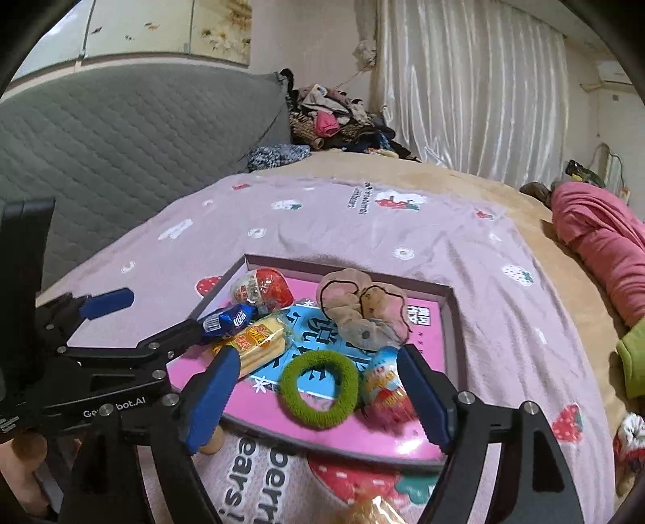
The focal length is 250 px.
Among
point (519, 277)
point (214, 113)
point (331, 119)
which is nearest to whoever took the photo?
point (519, 277)

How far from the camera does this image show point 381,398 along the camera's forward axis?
0.586 ft

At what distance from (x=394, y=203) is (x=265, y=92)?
1.17m

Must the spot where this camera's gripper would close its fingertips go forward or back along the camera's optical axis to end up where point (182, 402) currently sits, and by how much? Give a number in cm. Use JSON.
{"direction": "back", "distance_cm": 5.8}

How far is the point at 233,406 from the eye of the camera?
0.21 m

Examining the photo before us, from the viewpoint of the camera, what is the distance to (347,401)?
19.5cm

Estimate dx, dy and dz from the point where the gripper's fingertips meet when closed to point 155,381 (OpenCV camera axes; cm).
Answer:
(-7.8, 1.0, -4.0)

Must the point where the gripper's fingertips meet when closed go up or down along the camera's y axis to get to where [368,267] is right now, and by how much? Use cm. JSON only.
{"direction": "up", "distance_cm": 5.8}

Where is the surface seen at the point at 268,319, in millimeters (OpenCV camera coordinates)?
(-57, 41, 266)

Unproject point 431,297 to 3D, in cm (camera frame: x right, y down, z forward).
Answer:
(15.3, 2.2, 31.5)

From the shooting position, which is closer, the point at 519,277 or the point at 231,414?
the point at 231,414

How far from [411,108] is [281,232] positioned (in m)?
2.17

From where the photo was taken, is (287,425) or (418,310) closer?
(287,425)

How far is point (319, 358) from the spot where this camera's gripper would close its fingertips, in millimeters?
112

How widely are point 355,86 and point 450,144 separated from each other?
1085 millimetres

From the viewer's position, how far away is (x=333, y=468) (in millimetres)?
164

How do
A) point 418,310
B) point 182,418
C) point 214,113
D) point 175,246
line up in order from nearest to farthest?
point 182,418 < point 418,310 < point 175,246 < point 214,113

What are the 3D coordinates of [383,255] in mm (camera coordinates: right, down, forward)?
(104, -44, 397)

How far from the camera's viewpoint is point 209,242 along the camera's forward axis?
44.5cm

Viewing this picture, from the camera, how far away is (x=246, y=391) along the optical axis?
8.76 inches

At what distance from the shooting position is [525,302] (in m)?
0.30

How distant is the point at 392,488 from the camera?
14.5 cm

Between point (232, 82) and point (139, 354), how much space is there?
131.9 centimetres

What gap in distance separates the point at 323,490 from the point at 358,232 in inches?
16.29

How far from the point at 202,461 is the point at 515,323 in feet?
1.36

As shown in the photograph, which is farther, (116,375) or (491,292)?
(491,292)

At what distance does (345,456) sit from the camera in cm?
15.2
